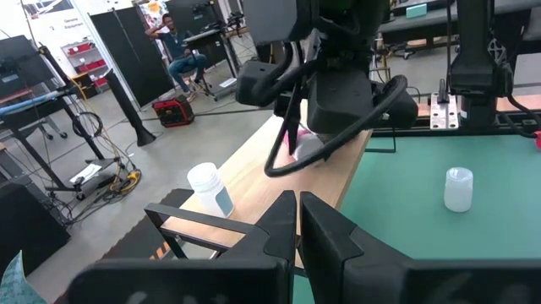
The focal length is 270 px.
Query: Let me know the depth of the white bottle cap at <459, 181>. Roughly is fine. Say it as you would aloud.
Result: thirty-eight centimetres
Query: wondering how long the white bottle cap at <459, 181> is
Roughly is fine. Say it as you would aloud.
Result: seven centimetres
